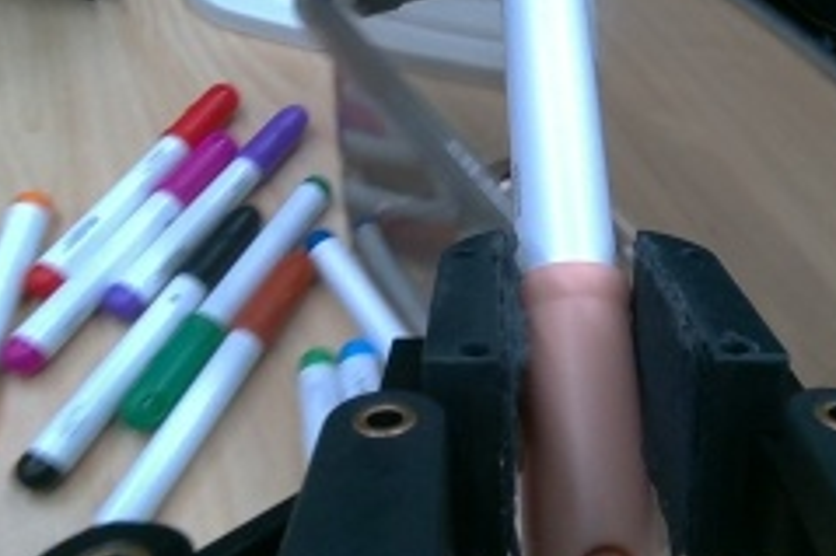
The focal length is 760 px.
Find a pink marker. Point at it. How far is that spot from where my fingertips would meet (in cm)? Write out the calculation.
Where the fingertips would meet: at (569, 286), depth ~ 11.2 cm
Pink marker: at (50, 326), depth ~ 27.6 cm
Forward = object depth - fingertip depth = 27.6 - 11.2 = 16.4 cm
Right of the fingertips ~ -17.6 cm
Down from the fingertips ~ 2.5 cm
Distance = sqrt(forward**2 + right**2 + down**2) = sqrt(16.4**2 + (-17.6)**2 + 2.5**2) = 24.2 cm
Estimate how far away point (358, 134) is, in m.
0.277
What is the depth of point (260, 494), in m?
0.266
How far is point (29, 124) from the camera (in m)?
0.351
